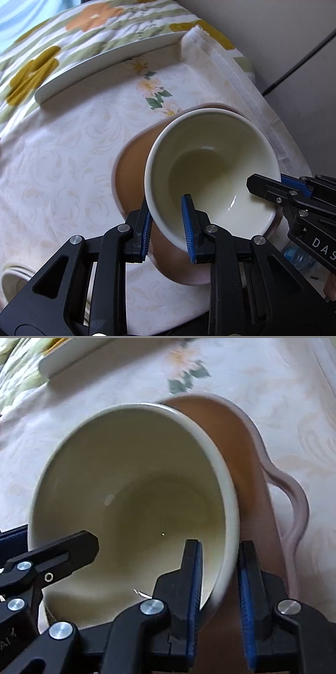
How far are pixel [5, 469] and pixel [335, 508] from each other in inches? 13.4 inches.
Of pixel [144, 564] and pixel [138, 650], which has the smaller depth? Pixel [138, 650].
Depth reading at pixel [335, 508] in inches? 6.0 inches.
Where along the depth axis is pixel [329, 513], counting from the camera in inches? 6.0 inches.
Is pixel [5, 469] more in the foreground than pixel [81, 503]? No.
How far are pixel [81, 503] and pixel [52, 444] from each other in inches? 6.0 inches.
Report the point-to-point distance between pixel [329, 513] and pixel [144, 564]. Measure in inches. 4.3 inches.
